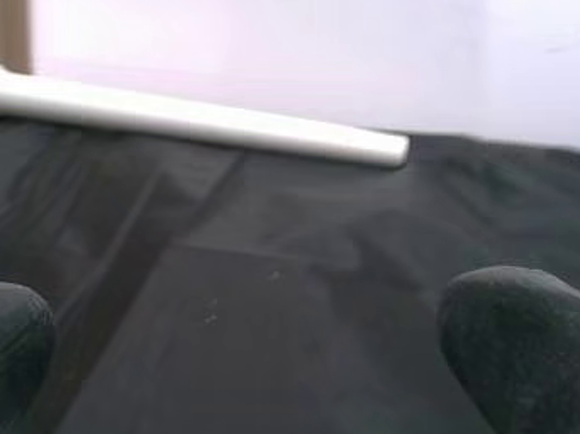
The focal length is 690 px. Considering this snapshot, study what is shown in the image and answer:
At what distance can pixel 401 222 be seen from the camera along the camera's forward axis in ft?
1.496

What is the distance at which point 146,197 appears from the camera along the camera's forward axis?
17.23 inches

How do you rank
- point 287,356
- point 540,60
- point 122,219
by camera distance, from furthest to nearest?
point 540,60 > point 122,219 > point 287,356

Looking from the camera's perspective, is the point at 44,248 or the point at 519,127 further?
the point at 519,127

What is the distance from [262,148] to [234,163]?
3.4 cm

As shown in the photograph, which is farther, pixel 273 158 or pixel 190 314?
pixel 273 158

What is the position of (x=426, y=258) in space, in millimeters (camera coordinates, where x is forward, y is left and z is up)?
(407, -76, -24)

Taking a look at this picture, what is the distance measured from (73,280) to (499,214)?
0.987ft

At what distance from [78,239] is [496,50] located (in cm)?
42.9

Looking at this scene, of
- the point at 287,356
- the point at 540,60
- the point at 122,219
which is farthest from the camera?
the point at 540,60

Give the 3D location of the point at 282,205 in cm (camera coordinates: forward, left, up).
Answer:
(46.0, 0.7, 0.7)

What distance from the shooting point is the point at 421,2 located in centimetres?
62.7

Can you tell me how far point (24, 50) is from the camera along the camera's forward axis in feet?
2.142

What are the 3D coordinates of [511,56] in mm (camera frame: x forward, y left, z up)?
(636, -189, 139)

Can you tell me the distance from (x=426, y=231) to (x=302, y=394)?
21.2 cm

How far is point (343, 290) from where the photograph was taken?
1.156ft

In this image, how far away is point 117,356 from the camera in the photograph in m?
0.262

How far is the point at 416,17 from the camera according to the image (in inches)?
24.87

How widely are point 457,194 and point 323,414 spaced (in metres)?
0.306

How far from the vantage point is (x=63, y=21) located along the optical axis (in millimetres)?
654

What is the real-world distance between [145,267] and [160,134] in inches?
8.85

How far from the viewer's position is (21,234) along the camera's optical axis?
35.9 centimetres

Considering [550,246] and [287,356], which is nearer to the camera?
[287,356]
